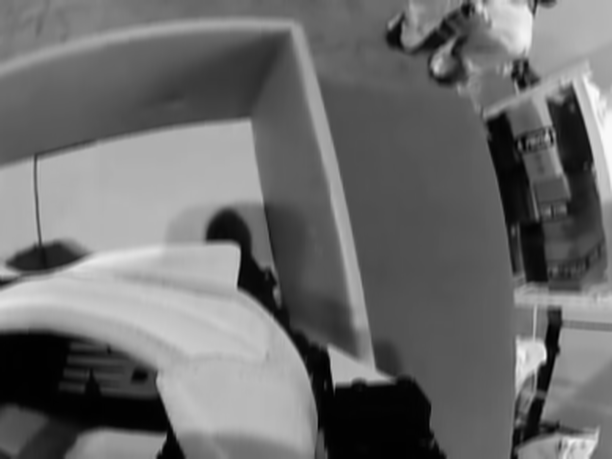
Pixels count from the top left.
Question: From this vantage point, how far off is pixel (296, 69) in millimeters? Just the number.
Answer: 170

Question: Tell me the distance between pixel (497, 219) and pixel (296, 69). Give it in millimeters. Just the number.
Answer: 354

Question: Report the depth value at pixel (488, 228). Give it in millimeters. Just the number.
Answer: 384

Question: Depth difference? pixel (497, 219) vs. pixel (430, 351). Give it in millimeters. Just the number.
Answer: 56

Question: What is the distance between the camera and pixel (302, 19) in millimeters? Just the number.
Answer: 1219

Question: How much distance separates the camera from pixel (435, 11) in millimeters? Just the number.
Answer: 1039

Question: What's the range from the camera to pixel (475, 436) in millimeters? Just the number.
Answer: 355

